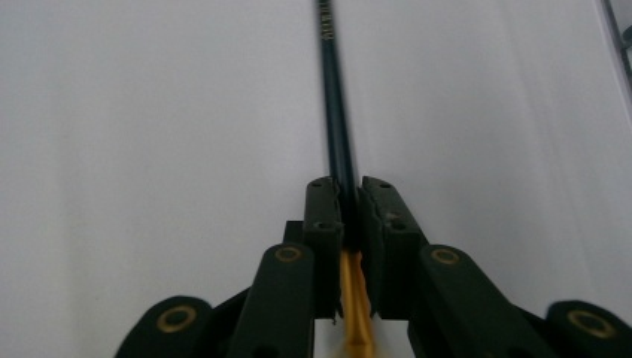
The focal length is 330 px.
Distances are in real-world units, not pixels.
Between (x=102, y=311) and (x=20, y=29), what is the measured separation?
109mm

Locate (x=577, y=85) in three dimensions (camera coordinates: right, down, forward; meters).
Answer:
(0.095, -0.034, 0.117)

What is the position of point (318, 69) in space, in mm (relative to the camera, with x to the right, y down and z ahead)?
(1, -40, 118)

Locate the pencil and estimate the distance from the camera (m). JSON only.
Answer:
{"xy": [336, 96], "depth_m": 0.116}

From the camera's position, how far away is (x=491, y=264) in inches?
4.27

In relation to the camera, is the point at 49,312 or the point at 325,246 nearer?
the point at 325,246

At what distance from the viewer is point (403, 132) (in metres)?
0.114

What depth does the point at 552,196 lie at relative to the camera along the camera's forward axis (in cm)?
11.1

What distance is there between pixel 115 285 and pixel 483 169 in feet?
0.431

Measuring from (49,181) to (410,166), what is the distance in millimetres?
126

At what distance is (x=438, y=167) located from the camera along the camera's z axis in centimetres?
11.3

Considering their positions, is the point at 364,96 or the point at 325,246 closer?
the point at 325,246

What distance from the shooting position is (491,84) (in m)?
0.117

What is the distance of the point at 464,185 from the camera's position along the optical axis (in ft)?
0.367

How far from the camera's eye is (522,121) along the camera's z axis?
4.53 inches

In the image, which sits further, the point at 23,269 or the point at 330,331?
the point at 23,269

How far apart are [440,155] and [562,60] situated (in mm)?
59

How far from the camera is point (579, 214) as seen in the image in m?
0.111
